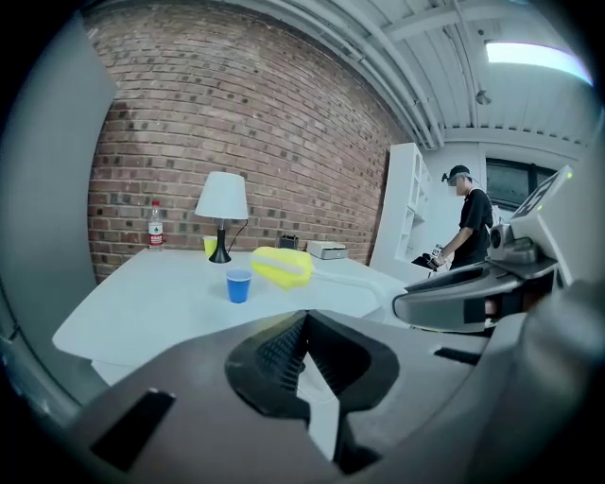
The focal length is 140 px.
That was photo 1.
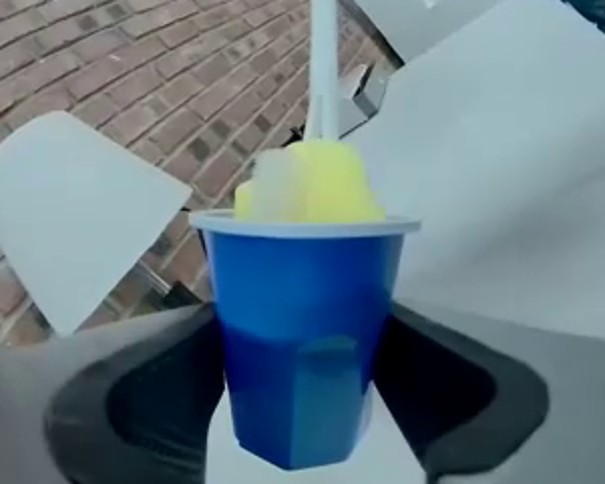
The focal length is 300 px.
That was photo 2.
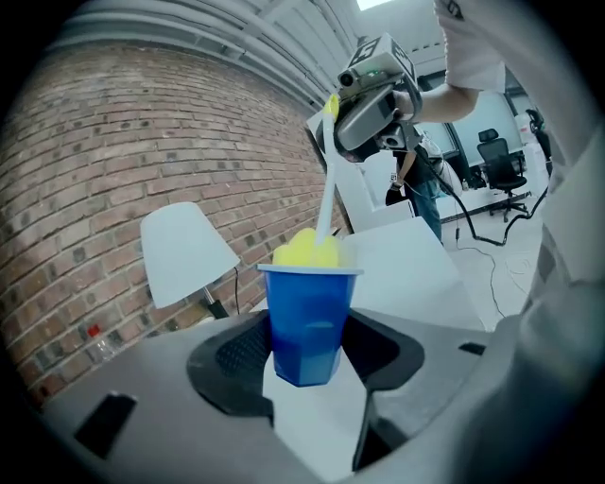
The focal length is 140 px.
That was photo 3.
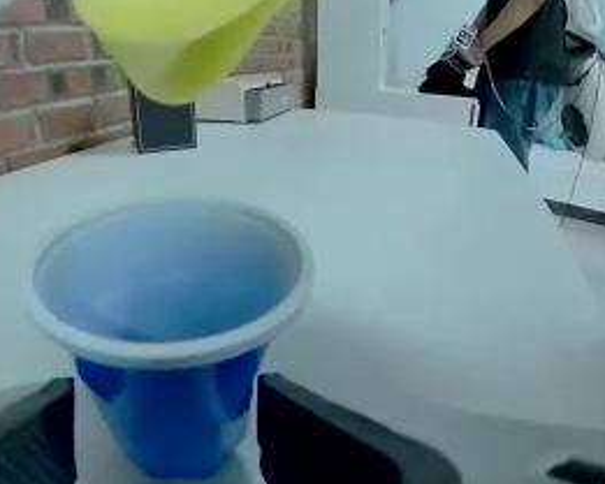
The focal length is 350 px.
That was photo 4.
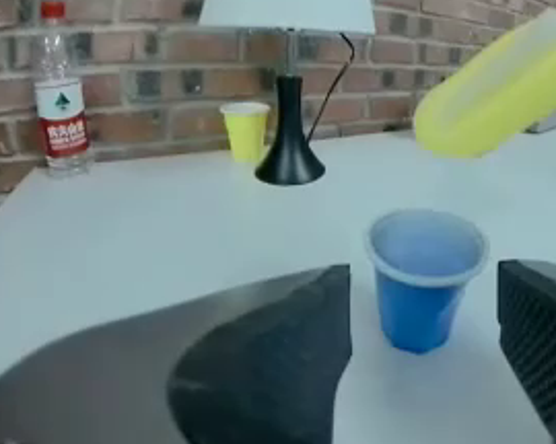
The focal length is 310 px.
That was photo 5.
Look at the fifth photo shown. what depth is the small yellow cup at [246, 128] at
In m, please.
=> 0.465
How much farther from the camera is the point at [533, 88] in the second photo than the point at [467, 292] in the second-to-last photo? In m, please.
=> 0.073
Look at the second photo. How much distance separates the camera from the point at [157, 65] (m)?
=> 0.510
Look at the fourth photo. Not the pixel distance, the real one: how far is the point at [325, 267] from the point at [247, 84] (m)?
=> 0.532
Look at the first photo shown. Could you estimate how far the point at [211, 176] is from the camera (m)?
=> 0.450
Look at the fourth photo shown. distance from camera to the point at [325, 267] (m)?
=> 0.239
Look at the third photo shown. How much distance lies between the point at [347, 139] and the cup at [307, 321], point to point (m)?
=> 0.146
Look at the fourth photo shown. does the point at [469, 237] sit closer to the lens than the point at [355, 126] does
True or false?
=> true
